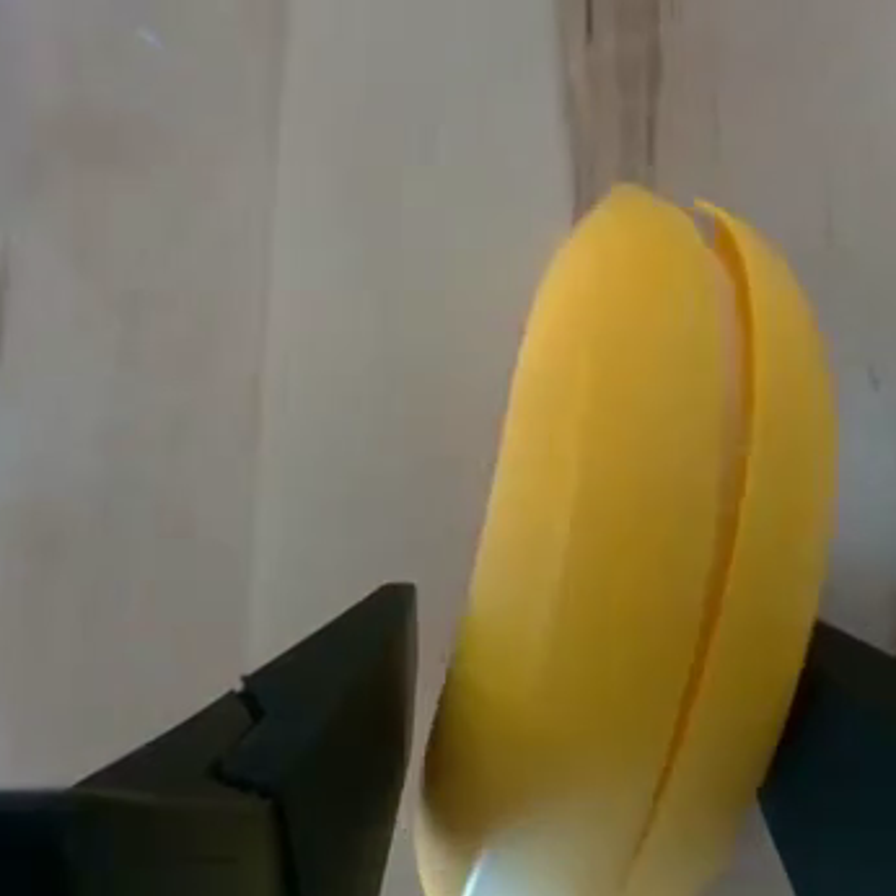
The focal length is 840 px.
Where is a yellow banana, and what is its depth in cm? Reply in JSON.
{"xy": [651, 558], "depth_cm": 7.6}
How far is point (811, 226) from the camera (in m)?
0.111
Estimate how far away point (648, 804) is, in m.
0.081
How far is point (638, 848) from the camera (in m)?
0.084
